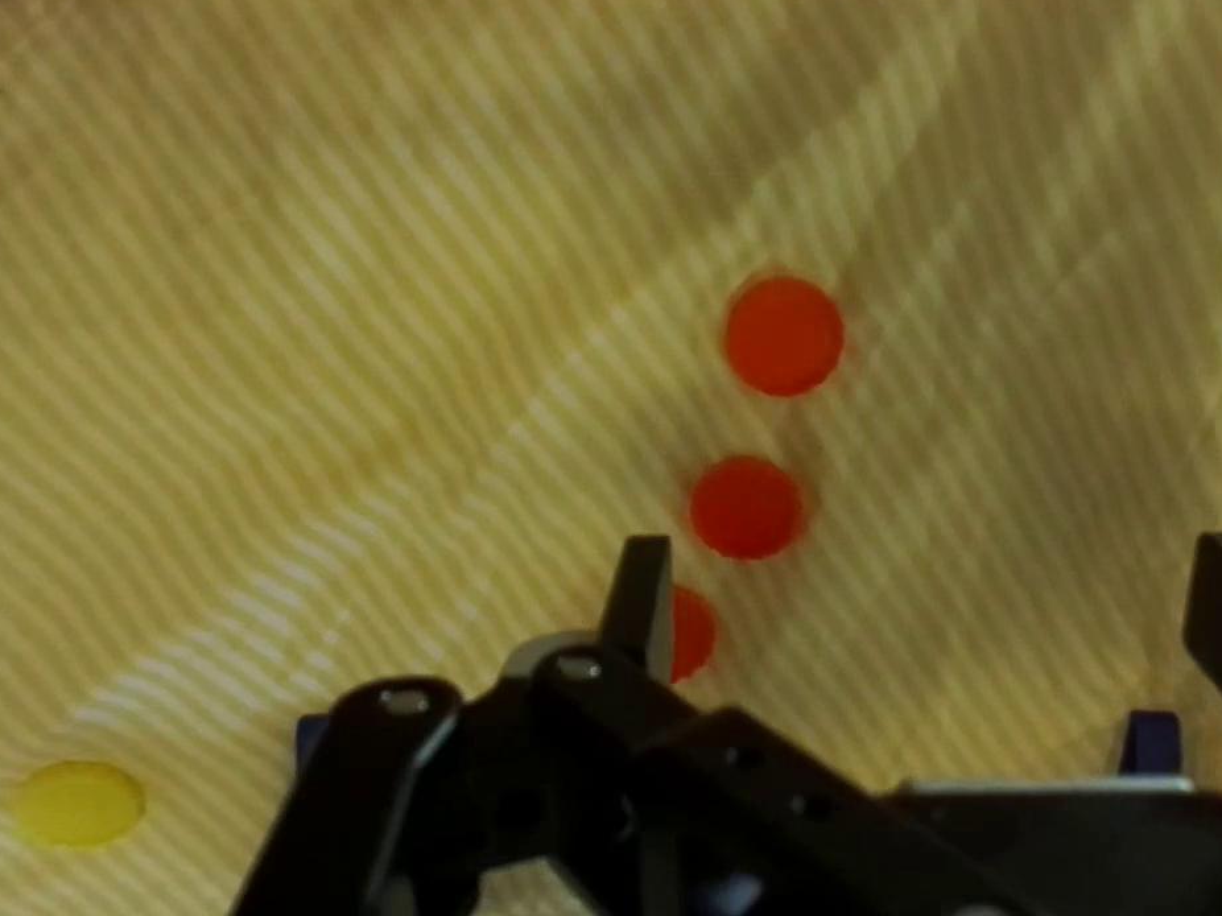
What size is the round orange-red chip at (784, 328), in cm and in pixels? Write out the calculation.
Actual span ≈ 3.2 cm
Opposite edges: (784, 276), (784, 396)
Span in the image = 396 - 276 = 120 px
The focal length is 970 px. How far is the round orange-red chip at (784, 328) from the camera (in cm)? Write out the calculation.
Distance from the camera = focal length · actual span / span in the image = 970 · 3.2 / 120 = 25.9 cm
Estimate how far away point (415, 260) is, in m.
0.246
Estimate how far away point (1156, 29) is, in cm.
22.7
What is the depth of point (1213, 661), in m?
0.153
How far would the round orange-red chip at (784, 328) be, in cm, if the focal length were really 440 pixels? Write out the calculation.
Distance from the camera = focal length · actual span / span in the image = 440 · 3.2 / 120 = 11.7 cm
